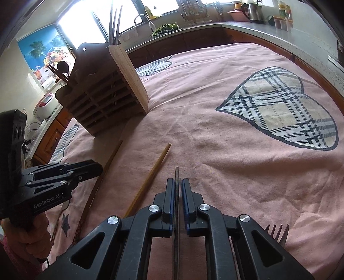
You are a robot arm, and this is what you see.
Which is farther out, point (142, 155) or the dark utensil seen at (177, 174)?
point (142, 155)

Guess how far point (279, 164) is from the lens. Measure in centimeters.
9.9 cm

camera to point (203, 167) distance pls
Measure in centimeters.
13.2 cm

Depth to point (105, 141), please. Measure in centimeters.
22.1 cm

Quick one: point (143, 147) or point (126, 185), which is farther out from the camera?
point (143, 147)

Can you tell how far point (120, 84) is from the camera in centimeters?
17.5 cm

